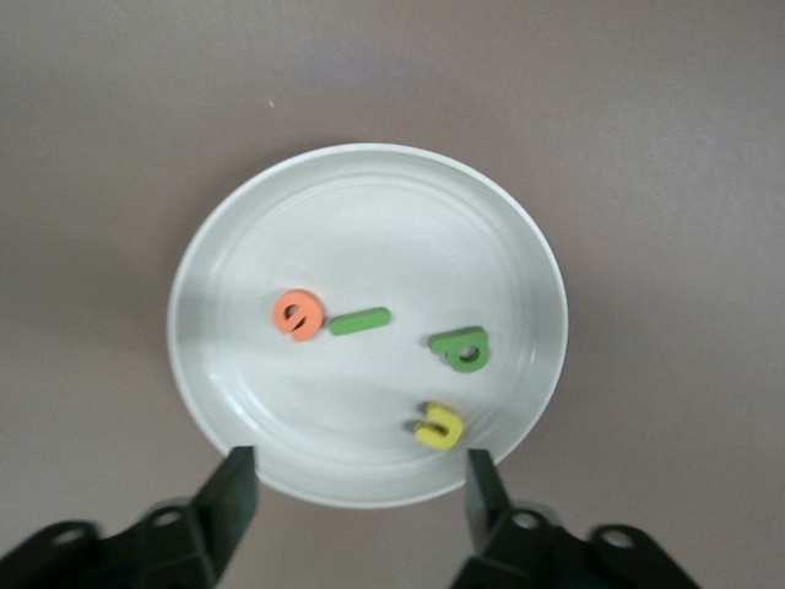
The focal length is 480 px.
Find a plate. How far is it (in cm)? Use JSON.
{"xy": [401, 230], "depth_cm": 24.2}
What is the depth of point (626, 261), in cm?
26.0
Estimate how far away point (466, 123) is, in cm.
23.3
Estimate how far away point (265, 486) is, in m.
0.29
